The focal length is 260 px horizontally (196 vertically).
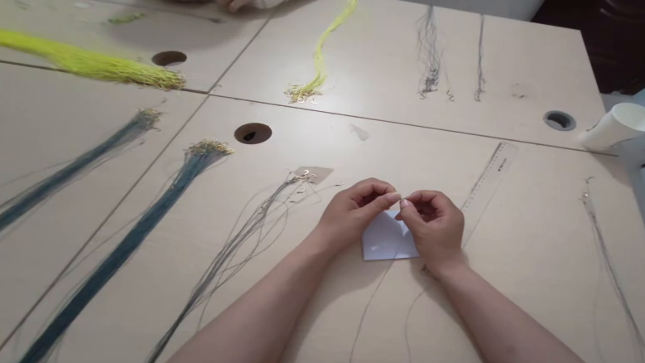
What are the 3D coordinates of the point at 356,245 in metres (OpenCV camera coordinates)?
(0.043, 0.105, 0.316)

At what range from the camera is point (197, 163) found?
42.0 cm

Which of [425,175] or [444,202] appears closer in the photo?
[444,202]

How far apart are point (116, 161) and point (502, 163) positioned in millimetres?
555

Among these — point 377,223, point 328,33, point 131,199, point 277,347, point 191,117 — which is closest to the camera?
point 277,347

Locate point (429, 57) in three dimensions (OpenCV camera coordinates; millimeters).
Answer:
(219, -334, 509)

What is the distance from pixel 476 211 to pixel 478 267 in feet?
0.323

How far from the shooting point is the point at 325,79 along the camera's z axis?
1.614 feet

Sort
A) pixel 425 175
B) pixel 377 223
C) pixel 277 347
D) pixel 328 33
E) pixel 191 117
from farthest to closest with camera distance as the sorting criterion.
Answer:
pixel 328 33 → pixel 191 117 → pixel 425 175 → pixel 377 223 → pixel 277 347

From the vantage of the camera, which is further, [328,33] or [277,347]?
[328,33]

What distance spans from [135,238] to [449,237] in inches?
14.43

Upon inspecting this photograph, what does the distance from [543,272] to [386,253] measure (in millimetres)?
209

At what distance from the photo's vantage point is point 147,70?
20.69 inches

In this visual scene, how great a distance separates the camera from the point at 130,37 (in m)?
0.584

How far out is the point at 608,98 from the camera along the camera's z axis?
131.5 centimetres

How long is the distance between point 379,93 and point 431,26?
1.018 ft

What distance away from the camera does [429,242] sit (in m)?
0.248

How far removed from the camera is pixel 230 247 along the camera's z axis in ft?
1.144

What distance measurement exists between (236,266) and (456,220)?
264 mm

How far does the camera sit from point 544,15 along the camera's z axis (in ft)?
3.773

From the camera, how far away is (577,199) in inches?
12.22

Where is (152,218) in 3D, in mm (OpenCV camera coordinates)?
(-198, 63, 385)

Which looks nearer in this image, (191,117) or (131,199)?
(131,199)
